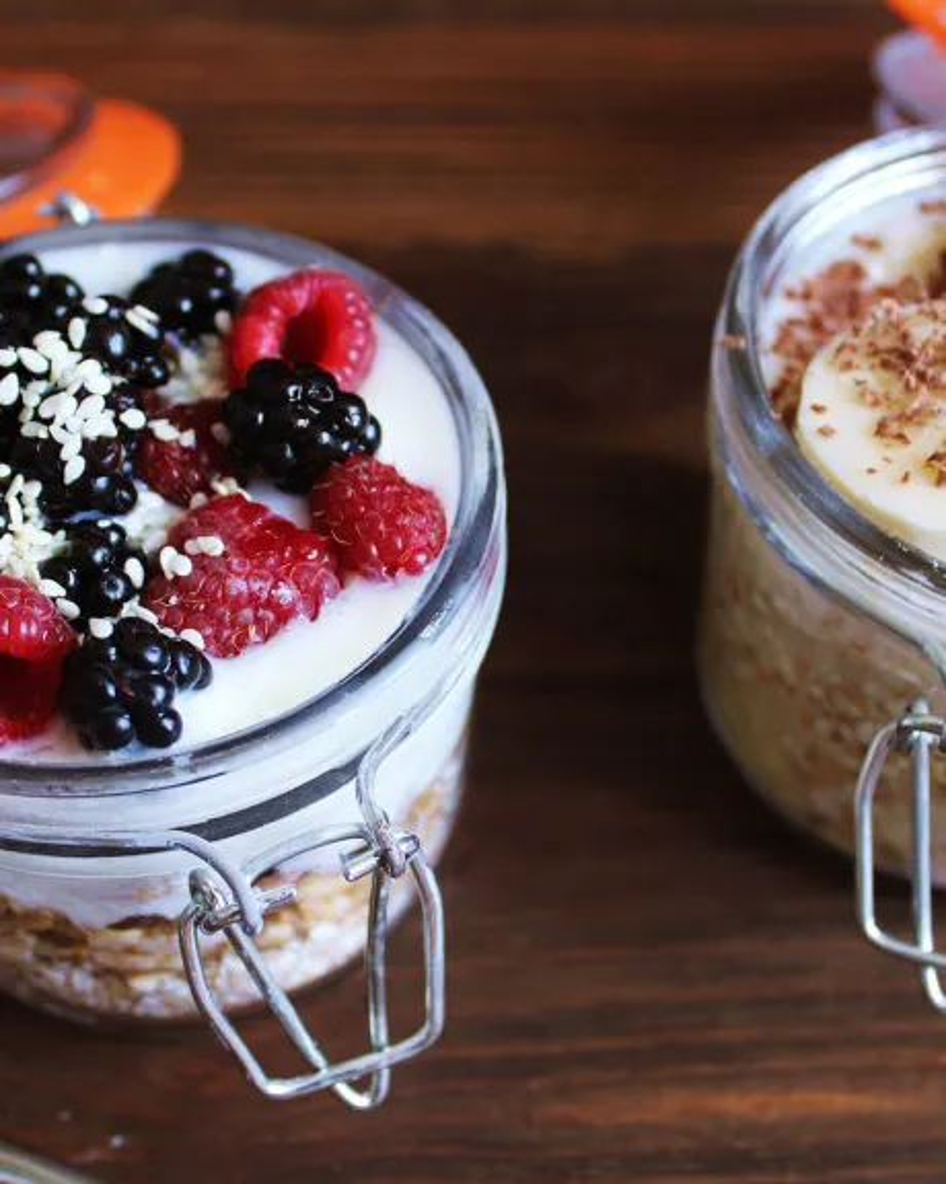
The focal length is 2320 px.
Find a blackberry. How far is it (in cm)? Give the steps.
Location: (297, 424)
Endpoints: (223, 410), (379, 438)
Apparent size = √((379 − 223)² + (438 − 410)²) = 158 px
Physical size ≈ 2.1 cm
Distance from the camera = focal length × physical size / apparent size = 2320 × 2.1 / 158 = 30.8 cm
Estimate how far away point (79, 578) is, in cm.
29.9
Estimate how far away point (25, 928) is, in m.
0.318
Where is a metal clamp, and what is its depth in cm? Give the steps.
Location: (356, 862)
Endpoints: (286, 1096), (410, 714)
Apparent size = √((410 − 286)² + (1096 − 714)²) = 402 px
Physical size ≈ 5.0 cm
Distance from the camera = focal length × physical size / apparent size = 2320 × 5.0 / 402 = 28.9 cm
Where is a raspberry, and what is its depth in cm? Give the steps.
Location: (243, 576)
Endpoints: (144, 599), (334, 553)
Apparent size = √((334 − 144)² + (599 − 553)²) = 195 px
Physical size ≈ 2.5 cm
Distance from the camera = focal length × physical size / apparent size = 2320 × 2.5 / 195 = 29.7 cm
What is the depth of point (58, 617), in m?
0.295
